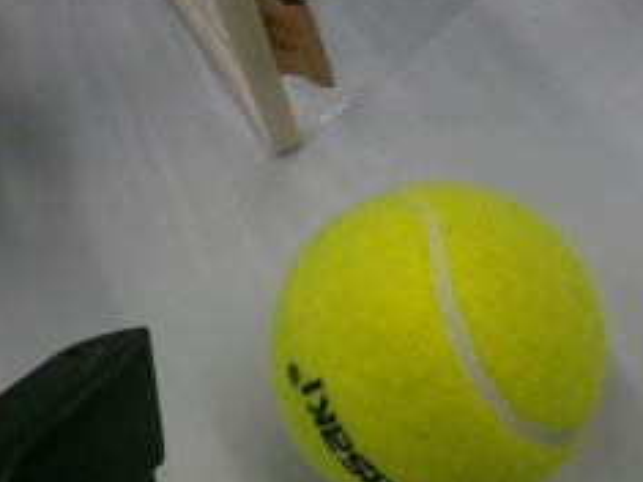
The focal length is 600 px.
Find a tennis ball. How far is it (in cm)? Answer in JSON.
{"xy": [439, 343], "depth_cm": 9.1}
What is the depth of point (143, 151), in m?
0.201
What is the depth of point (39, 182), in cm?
19.7
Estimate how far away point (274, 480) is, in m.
0.146
